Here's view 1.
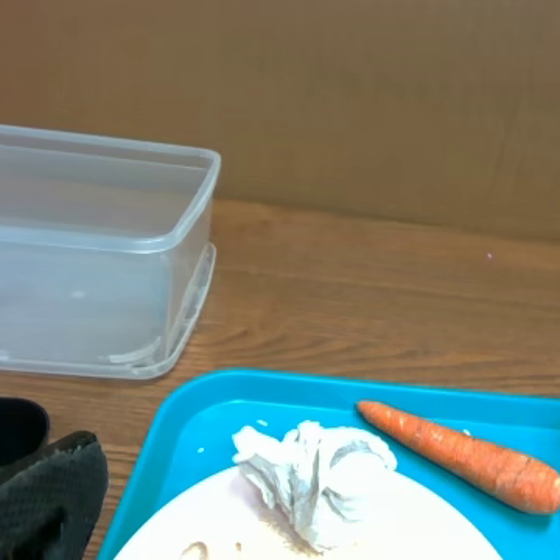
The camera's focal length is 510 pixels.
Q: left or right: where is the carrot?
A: right
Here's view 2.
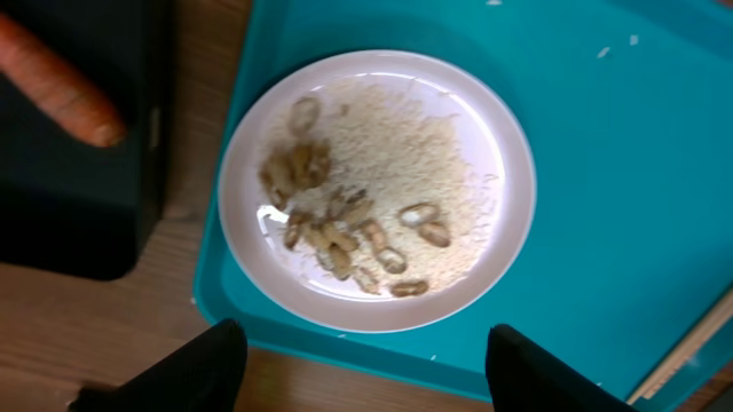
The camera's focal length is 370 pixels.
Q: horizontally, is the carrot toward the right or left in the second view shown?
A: left
